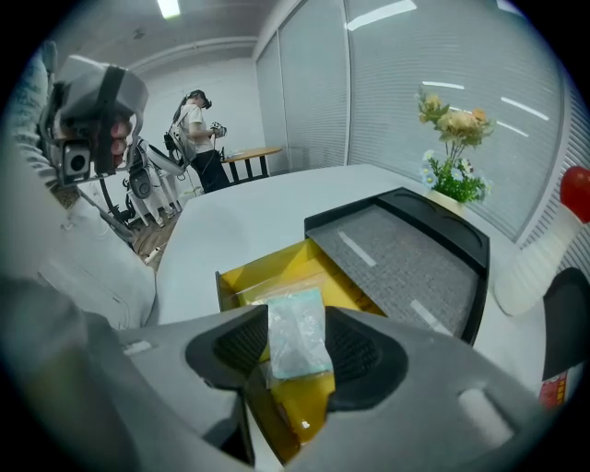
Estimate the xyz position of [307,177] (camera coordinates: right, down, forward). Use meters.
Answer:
(0.046, -0.247, 0.543)

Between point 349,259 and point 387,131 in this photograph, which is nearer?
point 349,259

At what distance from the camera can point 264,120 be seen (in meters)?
2.122

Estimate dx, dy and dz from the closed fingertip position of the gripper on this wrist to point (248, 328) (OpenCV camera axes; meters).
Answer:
(-0.024, 0.007, -0.027)

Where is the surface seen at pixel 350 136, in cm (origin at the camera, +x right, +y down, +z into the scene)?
(38.9, -71.9, 83.1)

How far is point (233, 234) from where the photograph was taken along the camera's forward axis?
27.9 centimetres

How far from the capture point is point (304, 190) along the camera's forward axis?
1.428 feet

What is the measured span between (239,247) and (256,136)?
9.866 feet

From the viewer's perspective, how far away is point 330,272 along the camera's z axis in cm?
19.1

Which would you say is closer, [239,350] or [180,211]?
[239,350]

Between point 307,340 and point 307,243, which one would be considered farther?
point 307,243

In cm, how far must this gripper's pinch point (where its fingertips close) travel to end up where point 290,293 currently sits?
6.8

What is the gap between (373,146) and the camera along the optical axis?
71.5 cm

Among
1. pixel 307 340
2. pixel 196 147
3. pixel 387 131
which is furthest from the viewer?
pixel 196 147

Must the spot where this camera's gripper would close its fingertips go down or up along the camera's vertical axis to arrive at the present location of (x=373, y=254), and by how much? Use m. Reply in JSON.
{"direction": "up", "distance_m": 0.035}

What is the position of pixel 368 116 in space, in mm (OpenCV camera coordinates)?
(445, -748, 642)

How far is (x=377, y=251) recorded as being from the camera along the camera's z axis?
0.143 metres

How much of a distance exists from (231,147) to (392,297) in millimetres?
3197

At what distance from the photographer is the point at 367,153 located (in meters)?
0.780

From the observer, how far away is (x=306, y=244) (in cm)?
18.8

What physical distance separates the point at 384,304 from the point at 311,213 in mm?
255

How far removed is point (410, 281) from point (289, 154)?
2089mm

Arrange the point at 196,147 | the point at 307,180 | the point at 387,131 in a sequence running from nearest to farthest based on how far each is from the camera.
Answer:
the point at 307,180
the point at 387,131
the point at 196,147

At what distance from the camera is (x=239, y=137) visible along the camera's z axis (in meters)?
2.277

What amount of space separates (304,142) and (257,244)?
1.538 m

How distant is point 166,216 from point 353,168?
10.088 feet

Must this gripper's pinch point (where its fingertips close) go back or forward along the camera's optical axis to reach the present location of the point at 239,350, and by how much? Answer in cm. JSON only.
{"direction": "back", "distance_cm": 3.7}
